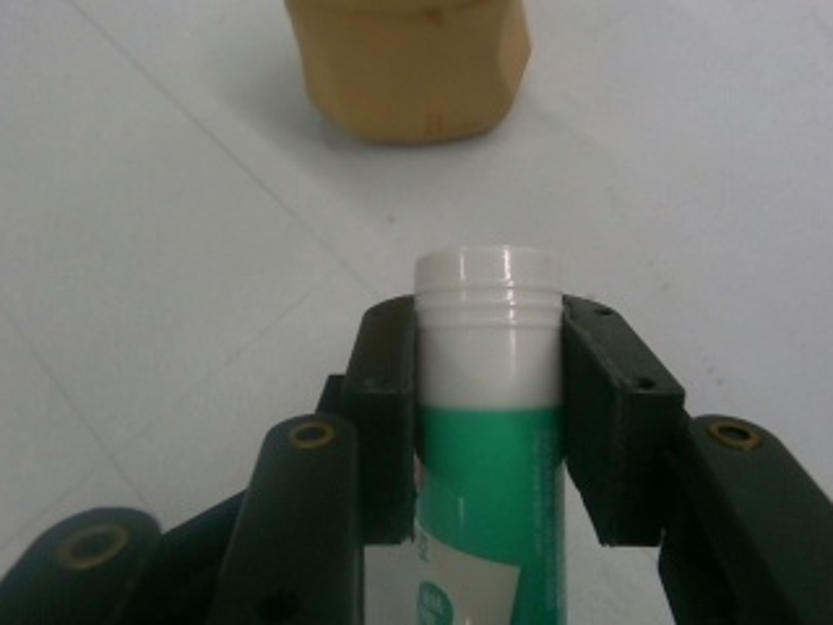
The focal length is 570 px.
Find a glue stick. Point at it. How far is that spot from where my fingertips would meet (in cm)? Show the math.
Where the fingertips would meet: pixel (481, 345), depth ≈ 11.2 cm
Glue stick: pixel (488, 542), depth ≈ 7.2 cm
Ahead = object depth − fingertip depth = 7.2 − 11.2 = -4.0 cm
Right of the fingertips ≈ -0.2 cm
Down from the fingertips ≈ 2.3 cm
Total distance = √(ahead² + right² + down²) = √((-4.0)² + (-0.2)² + 2.3²) = 4.6 cm
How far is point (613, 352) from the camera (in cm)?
7.8
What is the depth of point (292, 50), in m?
0.231
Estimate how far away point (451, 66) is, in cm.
17.7
